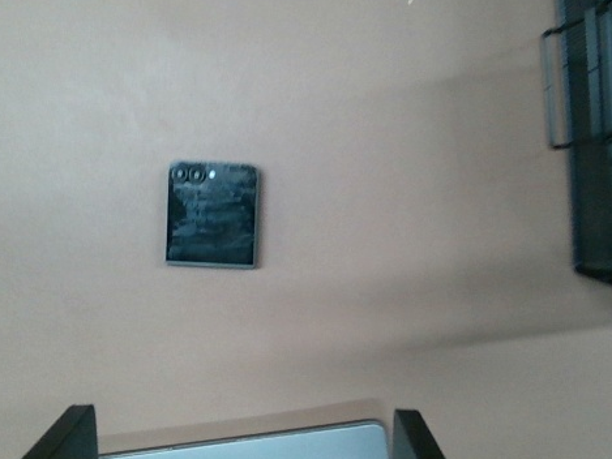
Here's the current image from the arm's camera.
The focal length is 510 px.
What's the range from the camera to the spot at pixel x=517, y=399? Measure in cm. Format: JSON
Answer:
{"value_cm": 43.0}
What's the range from the camera to the spot at pixel x=202, y=245? Measure in cm. Format: JSON
Answer:
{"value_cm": 40.0}
What's the range from the camera to the spot at pixel x=170, y=274? Measure in cm. Format: JSON
Answer:
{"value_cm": 41.2}
What's the range from the camera to the spot at pixel x=607, y=420? Measure in cm. Format: JSON
Answer:
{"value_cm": 43.3}
What's the range from the camera to the spot at pixel x=607, y=373? Measure in cm. Format: JSON
Answer:
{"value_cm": 42.9}
What's the range from the camera to the spot at pixel x=256, y=417? Measure in cm. Format: JSON
Answer:
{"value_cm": 42.5}
Depth estimate for the spot at pixel x=115, y=81, please. Measure in cm. Format: JSON
Answer:
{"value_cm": 39.8}
Distance of the spot at pixel x=170, y=274 relative to the spot at pixel x=202, y=245? Measure in cm. Format: JSON
Answer:
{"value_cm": 4.0}
